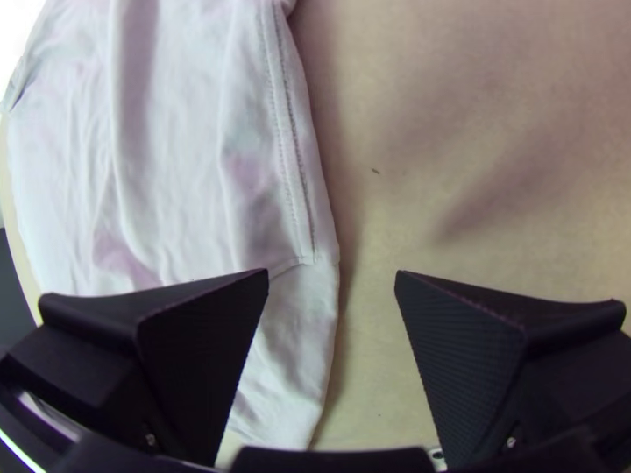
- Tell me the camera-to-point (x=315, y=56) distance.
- Approx. 4.6 inches
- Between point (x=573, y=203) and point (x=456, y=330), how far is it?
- Approx. 3.5 inches
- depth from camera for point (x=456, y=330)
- Approx. 2.5 inches
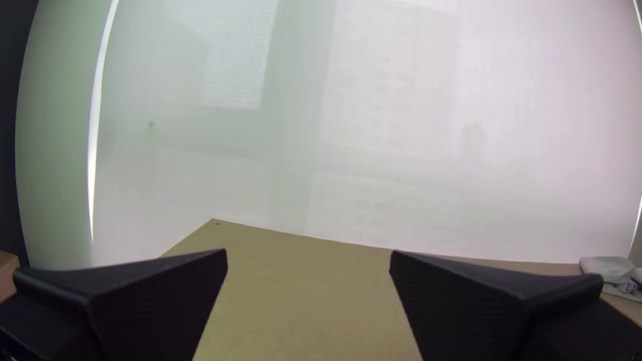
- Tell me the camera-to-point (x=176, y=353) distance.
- Approx. 2.5 inches
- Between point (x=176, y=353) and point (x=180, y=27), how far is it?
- Approx. 26.2 inches
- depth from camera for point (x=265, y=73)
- Approx. 21.3 inches
